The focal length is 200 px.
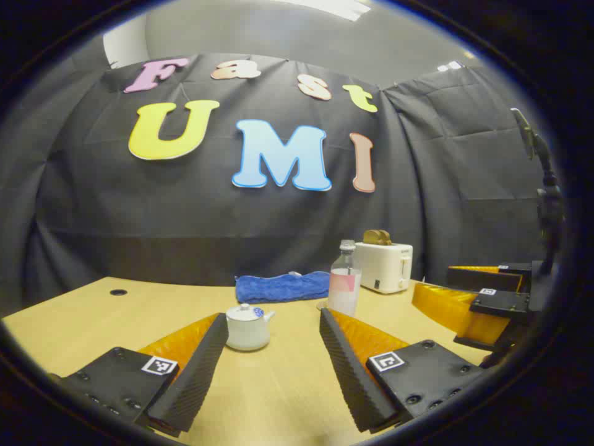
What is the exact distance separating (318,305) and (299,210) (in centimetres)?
43.1

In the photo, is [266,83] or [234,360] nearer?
[234,360]

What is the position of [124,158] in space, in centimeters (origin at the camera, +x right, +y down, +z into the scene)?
(-72.2, -32.5, 56.0)

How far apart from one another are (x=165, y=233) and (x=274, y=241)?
1.412ft

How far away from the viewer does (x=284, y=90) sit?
0.87 metres

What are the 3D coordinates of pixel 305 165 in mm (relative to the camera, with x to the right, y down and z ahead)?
(41, -284, 835)

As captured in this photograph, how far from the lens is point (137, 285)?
1.704 feet

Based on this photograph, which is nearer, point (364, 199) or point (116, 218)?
point (116, 218)

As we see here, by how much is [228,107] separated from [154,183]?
0.55 meters

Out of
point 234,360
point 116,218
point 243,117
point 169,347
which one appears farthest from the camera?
point 243,117

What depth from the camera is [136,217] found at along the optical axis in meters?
0.57

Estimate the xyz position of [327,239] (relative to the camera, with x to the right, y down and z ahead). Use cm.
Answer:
(13.1, 8.0, 84.8)

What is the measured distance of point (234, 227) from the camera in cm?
72.9

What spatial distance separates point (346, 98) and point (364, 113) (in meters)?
0.17

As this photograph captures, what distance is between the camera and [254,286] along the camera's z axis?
0.65 meters

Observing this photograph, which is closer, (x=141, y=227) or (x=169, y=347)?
(x=169, y=347)

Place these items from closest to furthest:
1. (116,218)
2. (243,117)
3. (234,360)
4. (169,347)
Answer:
(169,347), (234,360), (116,218), (243,117)

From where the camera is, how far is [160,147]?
64.0 cm

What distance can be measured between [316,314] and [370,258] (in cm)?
36.5

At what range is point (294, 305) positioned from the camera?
55.4cm

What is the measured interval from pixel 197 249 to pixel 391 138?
133.2cm

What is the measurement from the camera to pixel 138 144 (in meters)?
0.60

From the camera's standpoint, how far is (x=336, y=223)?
0.87 metres
